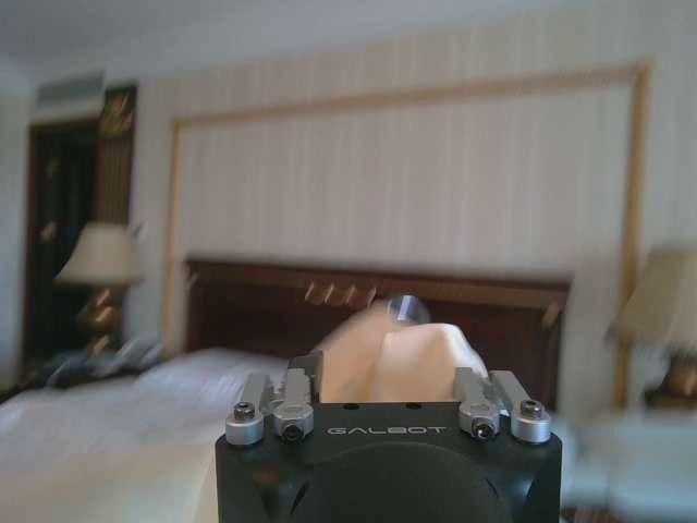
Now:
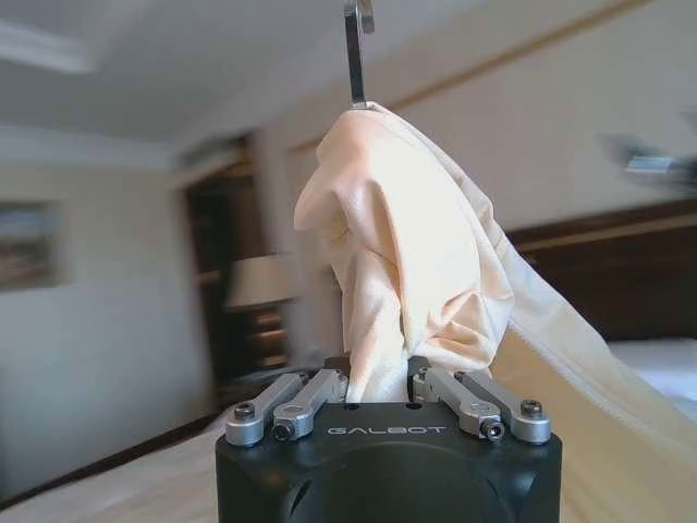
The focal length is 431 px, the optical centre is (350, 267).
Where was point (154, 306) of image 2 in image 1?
out of view
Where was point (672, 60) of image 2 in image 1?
[484, 140]
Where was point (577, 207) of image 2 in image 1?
[390, 249]
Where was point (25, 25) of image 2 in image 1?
out of view
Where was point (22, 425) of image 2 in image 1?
out of view
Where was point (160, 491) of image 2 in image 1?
out of view
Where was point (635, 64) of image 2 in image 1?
[458, 134]
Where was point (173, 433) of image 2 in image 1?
out of view
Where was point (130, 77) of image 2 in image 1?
out of view
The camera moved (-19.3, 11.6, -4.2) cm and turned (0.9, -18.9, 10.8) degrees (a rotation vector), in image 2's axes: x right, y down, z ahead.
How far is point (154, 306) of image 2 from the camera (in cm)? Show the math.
Match in image 1: out of view, so can't triangulate
Depth ≈ 344.1 cm
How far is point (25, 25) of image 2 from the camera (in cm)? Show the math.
Match in image 1: out of view, so can't triangulate
Depth ≈ 213.5 cm
